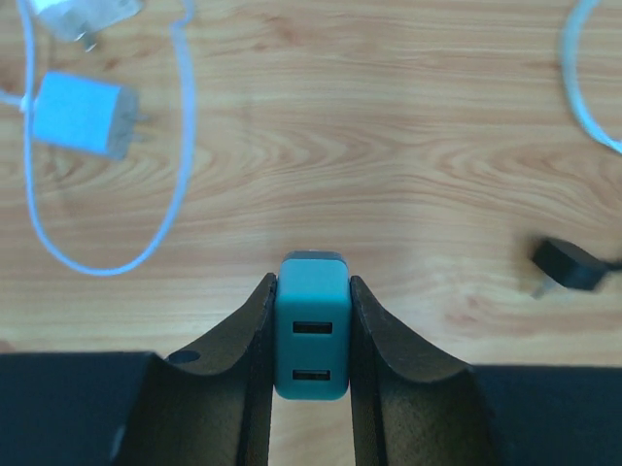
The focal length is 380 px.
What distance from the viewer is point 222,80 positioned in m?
0.247

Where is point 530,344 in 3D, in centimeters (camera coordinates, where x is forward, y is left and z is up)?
(25.2, -14.3, -7.3)

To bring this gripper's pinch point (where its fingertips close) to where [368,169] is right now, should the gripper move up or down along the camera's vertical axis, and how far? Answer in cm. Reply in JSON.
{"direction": "up", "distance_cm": 6.4}

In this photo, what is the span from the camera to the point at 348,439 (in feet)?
0.798

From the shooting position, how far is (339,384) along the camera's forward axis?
0.117 m

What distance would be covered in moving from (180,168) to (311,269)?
154mm

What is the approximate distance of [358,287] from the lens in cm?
12.6

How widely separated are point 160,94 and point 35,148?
0.282 feet

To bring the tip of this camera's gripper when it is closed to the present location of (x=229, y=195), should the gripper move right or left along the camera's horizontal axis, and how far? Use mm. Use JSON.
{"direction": "left", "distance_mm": 55}

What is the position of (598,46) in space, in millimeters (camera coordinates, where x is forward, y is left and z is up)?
(262, -196, 133)

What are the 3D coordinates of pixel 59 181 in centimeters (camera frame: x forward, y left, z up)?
(23.9, 16.4, 3.5)

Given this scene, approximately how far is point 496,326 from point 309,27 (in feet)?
0.772

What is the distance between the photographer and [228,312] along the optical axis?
0.794 ft

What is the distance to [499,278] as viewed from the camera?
0.253 metres

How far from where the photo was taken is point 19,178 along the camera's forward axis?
23.7cm

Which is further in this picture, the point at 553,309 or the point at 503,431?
the point at 553,309

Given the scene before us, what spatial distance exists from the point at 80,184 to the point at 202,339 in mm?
205

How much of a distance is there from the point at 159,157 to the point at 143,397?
234mm

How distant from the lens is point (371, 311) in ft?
0.345

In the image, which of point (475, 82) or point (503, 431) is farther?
point (475, 82)

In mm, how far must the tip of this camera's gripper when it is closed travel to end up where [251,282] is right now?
103

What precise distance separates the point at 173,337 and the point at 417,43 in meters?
0.252

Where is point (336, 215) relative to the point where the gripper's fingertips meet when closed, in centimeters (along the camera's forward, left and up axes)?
(9.9, -1.4, 3.4)

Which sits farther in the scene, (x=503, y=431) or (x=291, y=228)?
(x=291, y=228)

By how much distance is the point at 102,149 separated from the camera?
216 mm
